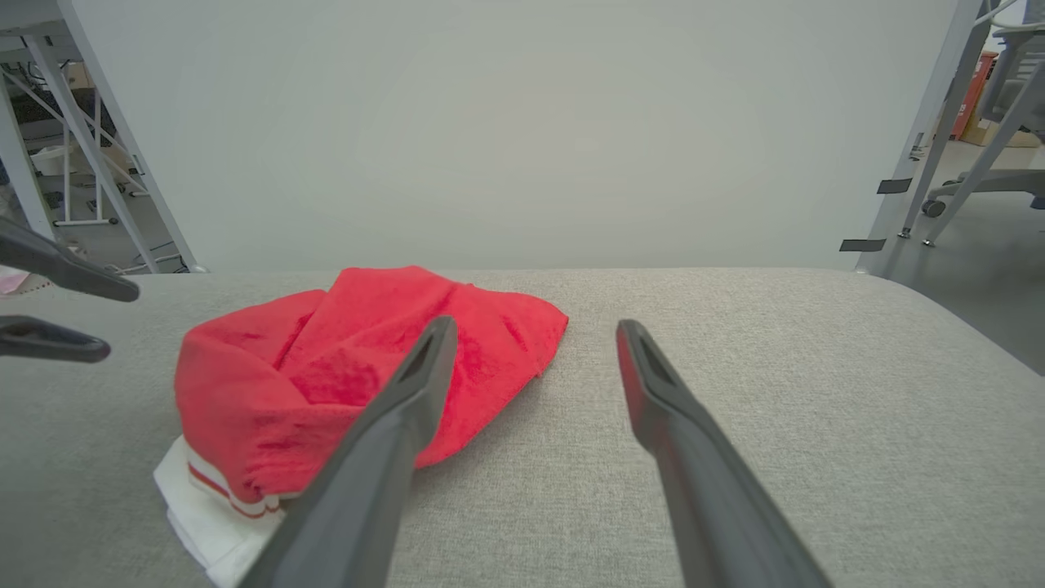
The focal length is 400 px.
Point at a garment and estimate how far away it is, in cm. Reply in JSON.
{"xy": [288, 362], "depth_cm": 20.3}
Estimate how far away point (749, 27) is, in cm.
46.9
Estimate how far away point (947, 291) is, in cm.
101.3
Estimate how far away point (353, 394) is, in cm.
18.2
